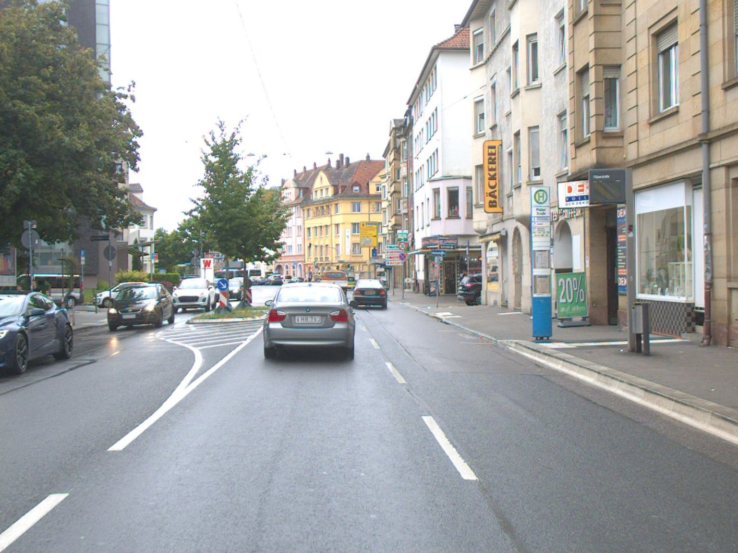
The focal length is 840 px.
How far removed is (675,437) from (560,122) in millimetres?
20712

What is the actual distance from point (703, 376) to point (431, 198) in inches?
1791

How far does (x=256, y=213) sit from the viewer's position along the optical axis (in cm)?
3080

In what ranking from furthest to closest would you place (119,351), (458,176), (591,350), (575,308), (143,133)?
(458,176) → (143,133) → (575,308) → (119,351) → (591,350)

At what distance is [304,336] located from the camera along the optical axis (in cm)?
1493

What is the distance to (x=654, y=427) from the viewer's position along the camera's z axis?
9.44 metres

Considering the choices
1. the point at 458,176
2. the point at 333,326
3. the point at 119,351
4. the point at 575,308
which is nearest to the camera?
the point at 333,326

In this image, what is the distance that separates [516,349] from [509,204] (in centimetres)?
1704

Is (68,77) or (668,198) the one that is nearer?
(668,198)

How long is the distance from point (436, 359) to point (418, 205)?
56.4m

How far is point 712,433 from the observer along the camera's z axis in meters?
9.57

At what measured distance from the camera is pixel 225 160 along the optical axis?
3052cm

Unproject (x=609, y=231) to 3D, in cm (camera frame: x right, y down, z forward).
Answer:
(709, -126, 2498)

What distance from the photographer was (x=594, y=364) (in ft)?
46.7

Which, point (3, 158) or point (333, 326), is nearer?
point (333, 326)

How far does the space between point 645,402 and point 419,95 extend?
60.5 meters

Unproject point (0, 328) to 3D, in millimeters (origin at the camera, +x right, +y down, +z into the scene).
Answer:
(-6464, 870, 14620)

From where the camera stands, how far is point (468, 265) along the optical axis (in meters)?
54.5

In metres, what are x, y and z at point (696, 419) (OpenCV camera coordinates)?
(3.77, 1.58, 9.85)

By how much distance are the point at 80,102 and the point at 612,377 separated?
25.1m

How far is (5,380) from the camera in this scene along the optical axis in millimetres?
14188

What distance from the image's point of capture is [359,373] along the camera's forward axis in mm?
13747

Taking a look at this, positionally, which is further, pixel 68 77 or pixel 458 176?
pixel 458 176
